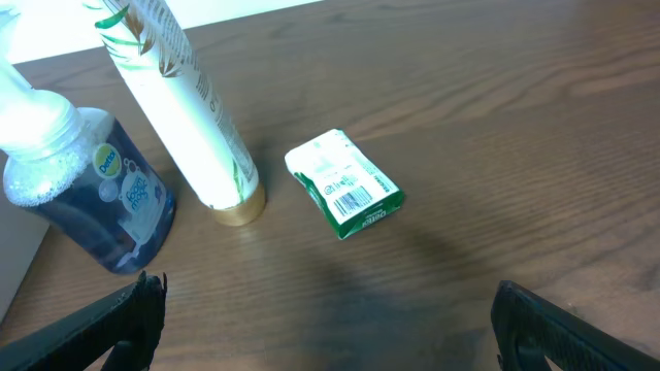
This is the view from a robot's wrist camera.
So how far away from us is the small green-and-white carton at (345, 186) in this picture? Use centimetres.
24.2 centimetres.

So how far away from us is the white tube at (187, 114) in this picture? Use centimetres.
18.9 centimetres.

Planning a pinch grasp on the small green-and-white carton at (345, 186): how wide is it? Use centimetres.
5.2 centimetres.

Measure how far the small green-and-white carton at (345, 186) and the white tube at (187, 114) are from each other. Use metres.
0.115 metres.

